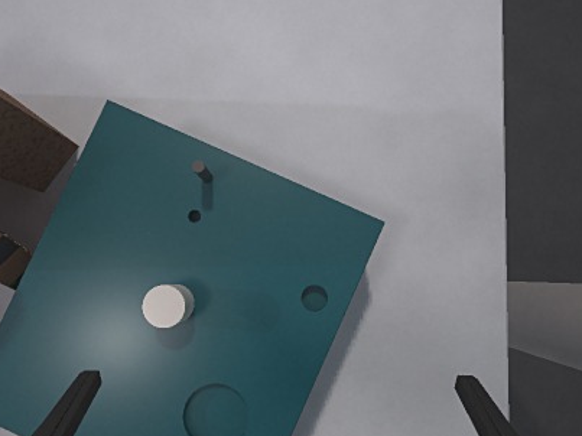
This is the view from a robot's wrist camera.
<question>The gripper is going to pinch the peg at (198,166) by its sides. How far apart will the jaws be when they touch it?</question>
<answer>~5 mm</answer>
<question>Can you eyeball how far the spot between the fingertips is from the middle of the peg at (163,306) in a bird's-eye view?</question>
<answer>~45 mm</answer>
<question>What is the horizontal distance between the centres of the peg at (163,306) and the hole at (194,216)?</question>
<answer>~37 mm</answer>
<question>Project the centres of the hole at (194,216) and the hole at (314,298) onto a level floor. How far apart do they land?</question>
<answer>~60 mm</answer>
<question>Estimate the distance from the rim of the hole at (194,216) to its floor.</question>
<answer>~6 mm</answer>
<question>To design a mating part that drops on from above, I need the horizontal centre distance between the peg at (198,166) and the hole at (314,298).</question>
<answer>~67 mm</answer>
